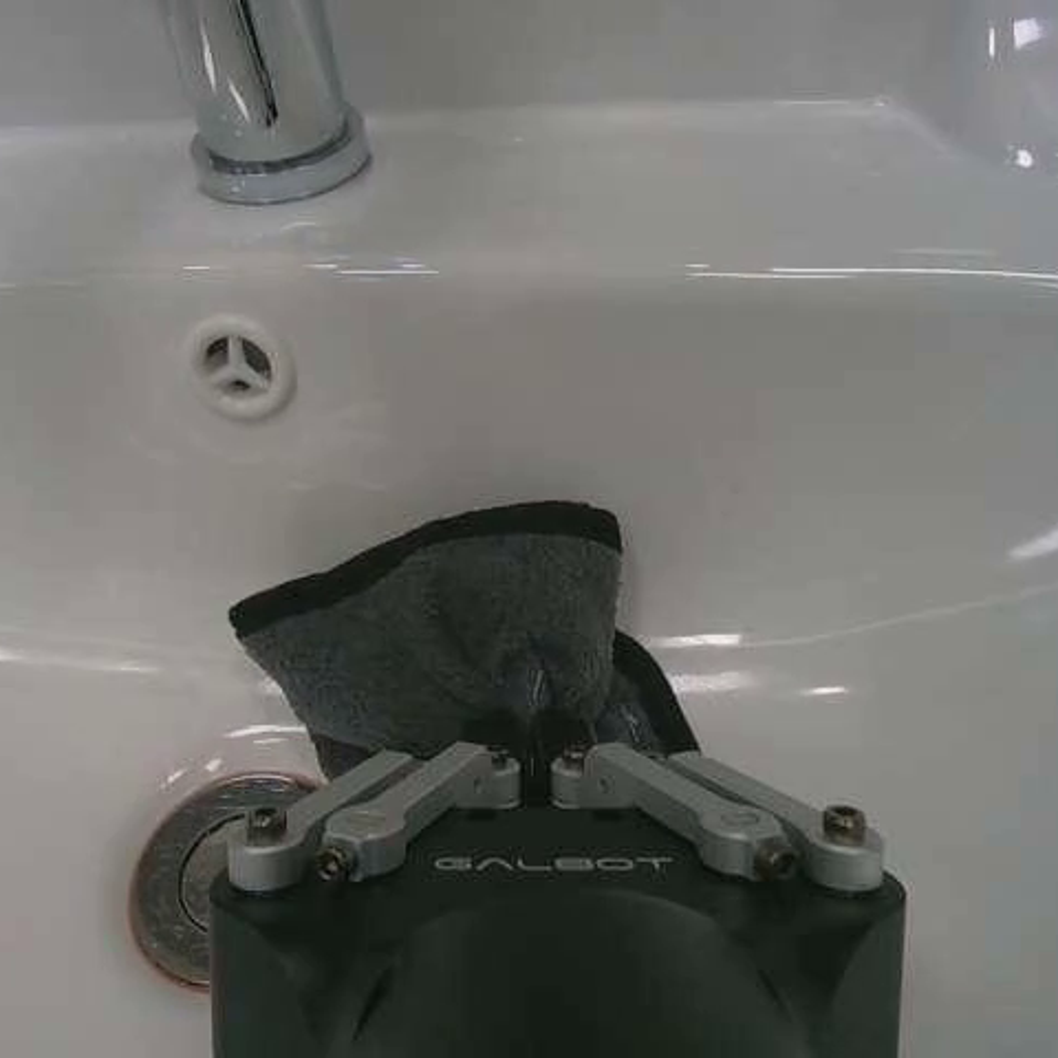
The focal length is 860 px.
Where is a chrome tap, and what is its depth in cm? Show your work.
Location: (261, 91)
Edge pixels: (192, 108), (338, 75)
Apparent span = √((338 - 192)² + (108 - 75)²) = 150 px
Actual span ≈ 4.2 cm
Depth = focal length × actual span / apparent span = 860 × 4.2 / 150 = 24.1 cm
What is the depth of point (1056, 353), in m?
0.203
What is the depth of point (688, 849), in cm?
12.1
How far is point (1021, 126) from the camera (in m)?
0.225
